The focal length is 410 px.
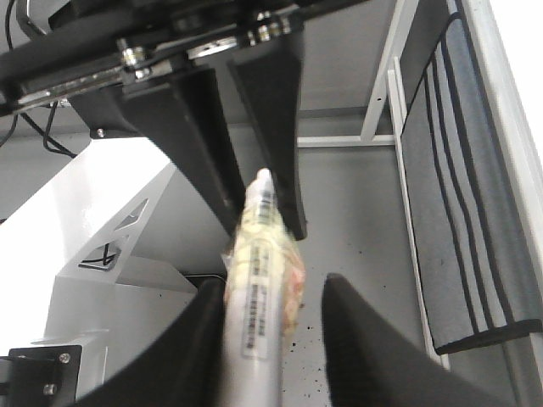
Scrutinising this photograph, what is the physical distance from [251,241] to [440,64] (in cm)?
54.9

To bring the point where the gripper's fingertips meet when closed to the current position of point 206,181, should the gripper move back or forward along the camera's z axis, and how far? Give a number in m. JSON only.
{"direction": "forward", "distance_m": 0.019}

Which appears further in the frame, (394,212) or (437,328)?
(394,212)

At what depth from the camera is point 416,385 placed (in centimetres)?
6.6

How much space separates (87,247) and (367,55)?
0.813m

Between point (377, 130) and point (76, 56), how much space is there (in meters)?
1.155

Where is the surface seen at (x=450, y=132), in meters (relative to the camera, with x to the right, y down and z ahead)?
(0.227, -0.080, 0.539)

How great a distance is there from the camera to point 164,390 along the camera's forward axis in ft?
0.215

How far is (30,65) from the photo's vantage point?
13.4 centimetres

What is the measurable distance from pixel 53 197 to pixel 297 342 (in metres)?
0.769

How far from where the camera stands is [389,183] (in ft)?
4.121

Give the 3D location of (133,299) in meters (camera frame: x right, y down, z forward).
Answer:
(-0.216, 0.161, 0.639)

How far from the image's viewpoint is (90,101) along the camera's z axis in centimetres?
43.4

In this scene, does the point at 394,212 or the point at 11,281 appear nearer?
the point at 11,281

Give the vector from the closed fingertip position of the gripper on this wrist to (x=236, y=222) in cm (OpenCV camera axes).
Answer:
(-1.4, -2.2, 2.6)

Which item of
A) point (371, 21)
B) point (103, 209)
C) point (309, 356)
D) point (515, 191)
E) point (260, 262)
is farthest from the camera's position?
point (309, 356)

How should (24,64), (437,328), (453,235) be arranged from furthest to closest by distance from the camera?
(437,328) > (453,235) > (24,64)

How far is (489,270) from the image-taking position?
1.470 ft

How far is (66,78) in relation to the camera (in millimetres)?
138

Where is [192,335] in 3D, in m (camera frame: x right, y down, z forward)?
(-0.017, 0.028, 0.083)

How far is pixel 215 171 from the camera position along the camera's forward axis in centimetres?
13.5

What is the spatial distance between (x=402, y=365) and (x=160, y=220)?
1.243 metres

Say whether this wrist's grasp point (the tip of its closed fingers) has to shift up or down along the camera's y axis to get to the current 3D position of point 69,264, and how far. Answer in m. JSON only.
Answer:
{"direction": "down", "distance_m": 0.050}

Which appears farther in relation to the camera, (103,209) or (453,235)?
(453,235)

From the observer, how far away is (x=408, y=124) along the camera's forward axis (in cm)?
73.5

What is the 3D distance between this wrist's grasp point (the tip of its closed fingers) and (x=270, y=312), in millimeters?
19

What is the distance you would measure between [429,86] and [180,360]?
2.052ft
